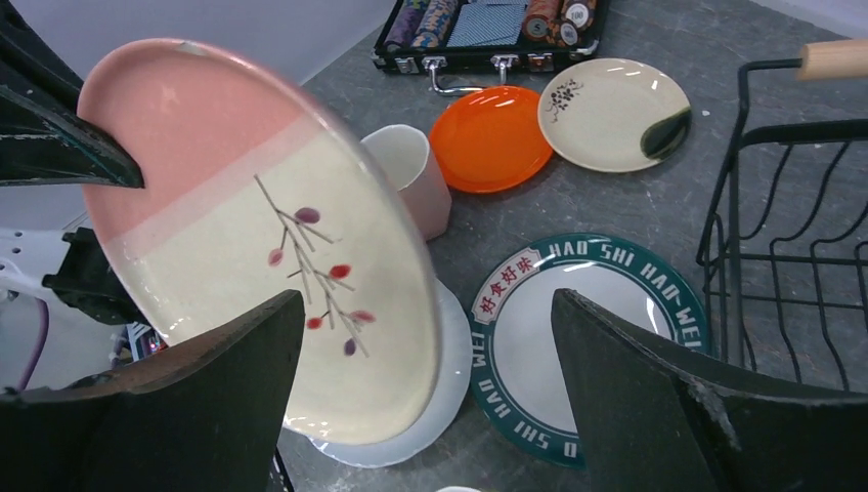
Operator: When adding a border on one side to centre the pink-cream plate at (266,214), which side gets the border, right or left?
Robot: Left
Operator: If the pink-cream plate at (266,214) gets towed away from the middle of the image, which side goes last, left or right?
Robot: Right
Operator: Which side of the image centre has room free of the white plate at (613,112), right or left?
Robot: Left
